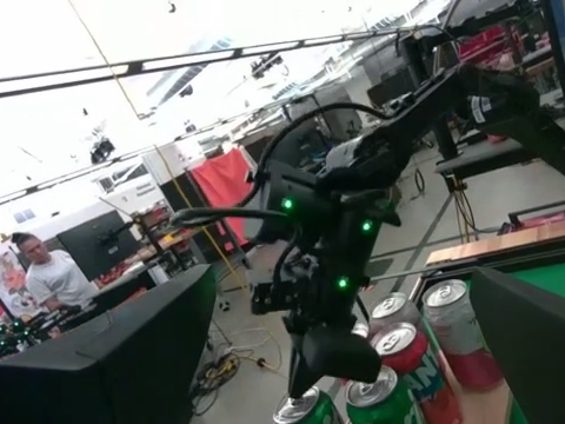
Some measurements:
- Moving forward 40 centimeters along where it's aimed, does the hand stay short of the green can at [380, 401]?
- No.
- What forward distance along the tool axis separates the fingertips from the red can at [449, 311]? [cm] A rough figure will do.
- 27 centimeters.
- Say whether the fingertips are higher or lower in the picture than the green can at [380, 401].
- Higher.
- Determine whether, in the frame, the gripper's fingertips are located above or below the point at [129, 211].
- Below.
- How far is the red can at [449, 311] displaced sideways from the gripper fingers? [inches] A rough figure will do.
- 6 inches to the right.
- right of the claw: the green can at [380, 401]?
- Yes.
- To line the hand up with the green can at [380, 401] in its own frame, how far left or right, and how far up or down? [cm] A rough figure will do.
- 5 centimeters to the right, then 22 centimeters down.
